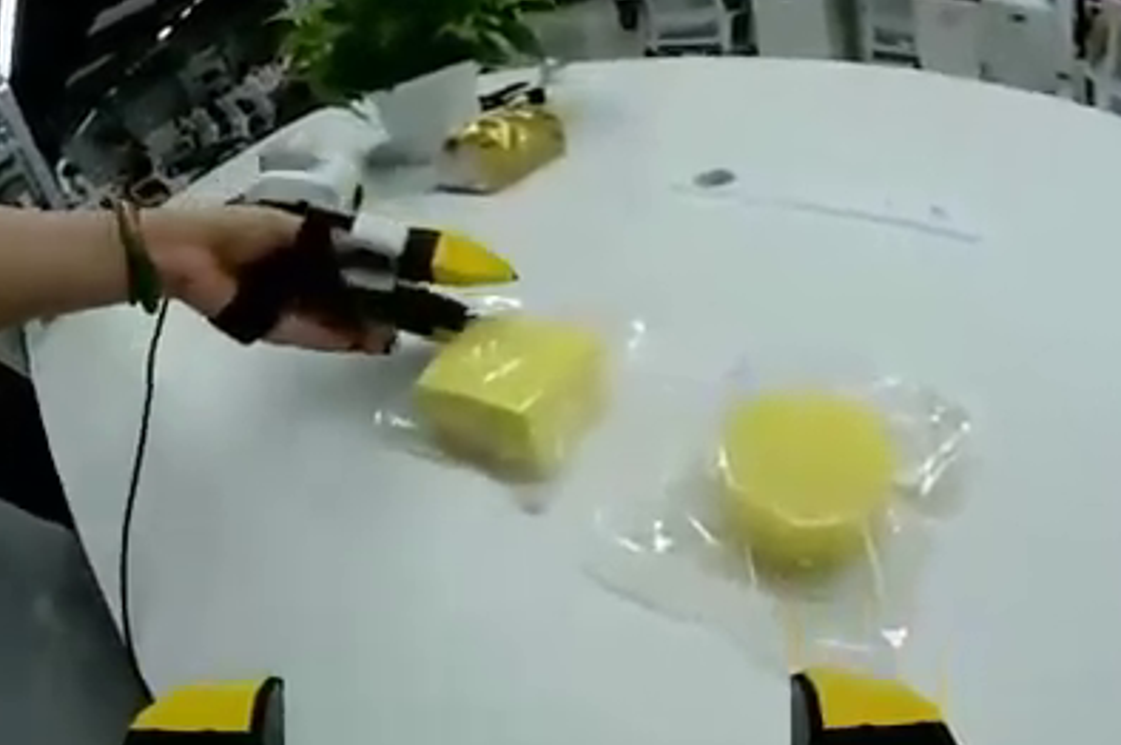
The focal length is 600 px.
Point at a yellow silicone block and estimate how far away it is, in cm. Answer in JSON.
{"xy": [516, 388], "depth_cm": 29.9}
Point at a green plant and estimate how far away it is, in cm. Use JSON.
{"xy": [413, 9], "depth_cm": 62.0}
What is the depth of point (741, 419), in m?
0.247
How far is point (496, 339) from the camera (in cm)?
33.6
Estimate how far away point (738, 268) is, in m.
0.400
